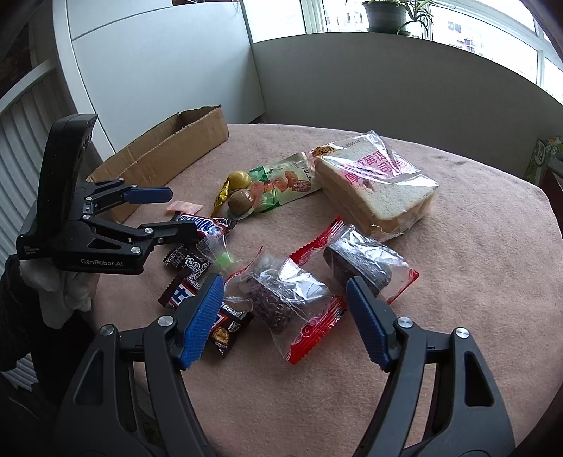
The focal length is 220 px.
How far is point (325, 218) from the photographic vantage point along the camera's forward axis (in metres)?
0.198

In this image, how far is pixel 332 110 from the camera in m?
0.691

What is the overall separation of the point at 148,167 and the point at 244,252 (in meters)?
0.199

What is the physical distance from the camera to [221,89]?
60.0cm

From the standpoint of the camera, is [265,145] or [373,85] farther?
[373,85]

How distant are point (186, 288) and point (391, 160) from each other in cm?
21.3

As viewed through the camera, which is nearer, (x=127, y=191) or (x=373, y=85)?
(x=127, y=191)

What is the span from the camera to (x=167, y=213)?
244 mm

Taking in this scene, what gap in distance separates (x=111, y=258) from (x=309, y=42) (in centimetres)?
78.3

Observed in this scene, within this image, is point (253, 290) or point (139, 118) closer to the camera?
point (253, 290)

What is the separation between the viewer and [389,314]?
0.076 metres

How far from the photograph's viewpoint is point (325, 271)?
5.58 inches

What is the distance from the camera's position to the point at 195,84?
20.05 inches

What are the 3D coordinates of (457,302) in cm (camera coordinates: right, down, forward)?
(13.1, 6.0, 11.4)

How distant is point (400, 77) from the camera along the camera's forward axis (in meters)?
0.485

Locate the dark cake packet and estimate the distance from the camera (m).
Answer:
(281,299), 0.122 m

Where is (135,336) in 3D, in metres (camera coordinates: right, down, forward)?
(-0.059, 0.046, 0.063)
